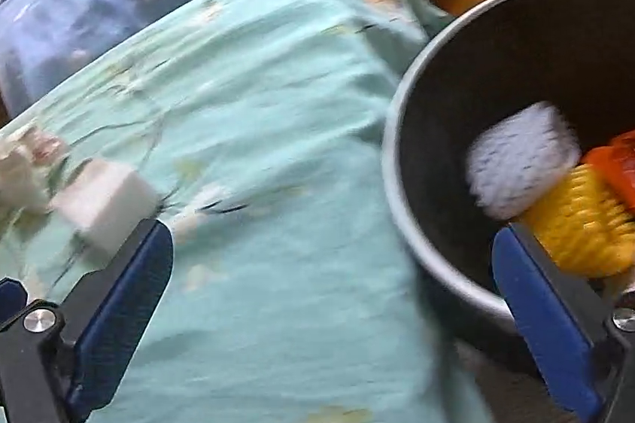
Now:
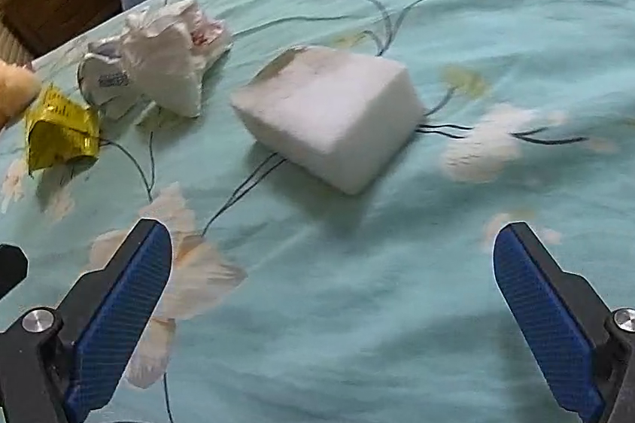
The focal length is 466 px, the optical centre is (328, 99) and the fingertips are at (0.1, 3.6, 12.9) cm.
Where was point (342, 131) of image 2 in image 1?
[94, 221]
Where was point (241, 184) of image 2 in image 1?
[68, 260]
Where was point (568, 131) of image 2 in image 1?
[234, 201]
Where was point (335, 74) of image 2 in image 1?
[98, 179]
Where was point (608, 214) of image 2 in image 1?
[260, 260]
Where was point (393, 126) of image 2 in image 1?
[134, 211]
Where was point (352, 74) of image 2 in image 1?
[106, 178]
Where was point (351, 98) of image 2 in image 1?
[102, 196]
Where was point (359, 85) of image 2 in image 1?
[107, 186]
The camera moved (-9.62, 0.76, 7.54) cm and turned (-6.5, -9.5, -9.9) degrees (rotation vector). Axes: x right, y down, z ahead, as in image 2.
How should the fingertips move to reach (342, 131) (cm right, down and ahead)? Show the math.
Match in image 1: (94, 221)
Lens distortion: too large to triangulate
Depth by eye ~ 16.3 cm
Right of the camera = (x - centre x) * depth / focal length = (342 - 328) * 16.3 / 466 = 0.5 cm
Down from the camera = (y - centre y) * depth / focal length = (131 - 99) * 16.3 / 466 = 1.1 cm
From the fingertips = (right, down, depth) - fingertips = (0.5, 1.1, 16.3) - (0.1, 3.6, 12.9) = (0.4, -2.5, 3.4) cm
Between the fingers? no
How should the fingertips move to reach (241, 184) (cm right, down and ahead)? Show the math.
Match in image 1: (68, 260)
Lens distortion: too large to triangulate
Depth by eye ~ 21.6 cm
Right of the camera = (x - centre x) * depth / focal length = (241 - 328) * 21.6 / 466 = -4.0 cm
Down from the camera = (y - centre y) * depth / focal length = (184 - 99) * 21.6 / 466 = 3.9 cm
From the fingertips = (right, down, depth) - fingertips = (-4.0, 3.9, 21.6) - (0.1, 3.6, 12.9) = (-4.1, 0.3, 8.7) cm
Between the fingers? no
